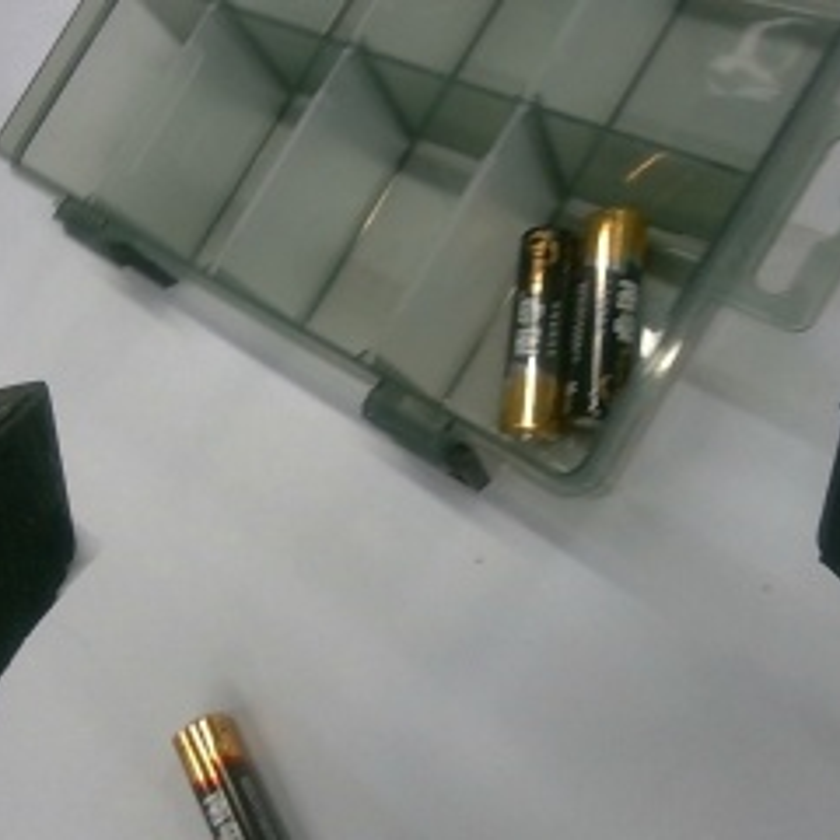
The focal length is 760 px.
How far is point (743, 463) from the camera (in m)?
0.16
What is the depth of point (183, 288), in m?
0.23
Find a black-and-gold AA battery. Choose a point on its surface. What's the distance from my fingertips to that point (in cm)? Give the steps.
Where the fingertips would meet: at (447, 464), depth ≈ 11.2 cm
Black-and-gold AA battery: at (232, 785), depth ≈ 17.9 cm
Forward = object depth - fingertip depth = 17.9 - 11.2 = 6.7 cm
Right of the fingertips ≈ -4.5 cm
Down from the fingertips ≈ 8.0 cm
Distance = √(forward² + right² + down²) = √(6.7² + (-4.5)² + 8.0²) = 11.4 cm
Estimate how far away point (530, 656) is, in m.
0.17
